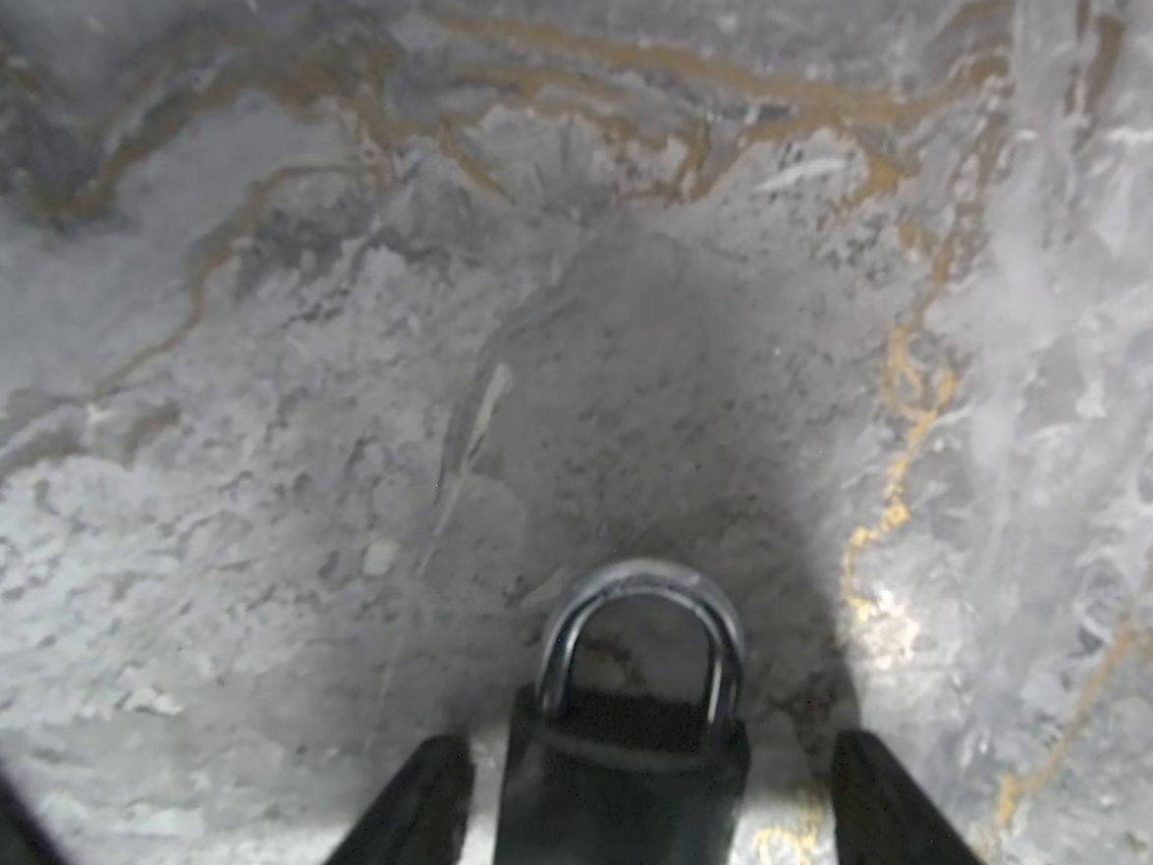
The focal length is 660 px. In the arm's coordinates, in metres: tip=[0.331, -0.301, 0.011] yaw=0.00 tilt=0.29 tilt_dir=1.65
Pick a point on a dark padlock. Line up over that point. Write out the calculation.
Dark padlock: at (617, 834)
Going straight down, the gripper lands at: (646, 786)
Error right in the image ≈ -0.004 m
Error up in the image ≈ 0.002 m
Image right, in the arm's axes = (cos(yaw), sin(yaw)) = (cos(0.00), sin(0.00)) = (1.000, 0.000)
Image up, in the arm's axes = (-sin(yaw), cos(yaw)) = (0.000, 1.000)
Move = error right × image right + error up × image up = -0.004 × (1.000, 0.000) + 0.002 × (0.000, 1.000) = (-0.004, 0.002) m
New position = tip + move = (0.331, -0.301) + (-0.004, 0.002) = (0.327, -0.299) m
Distance to move = √((-0.004)² + 0.002²) = 0.004 m
Lined up already (within 0.02 m)? 0.004 < 0.02, so yes
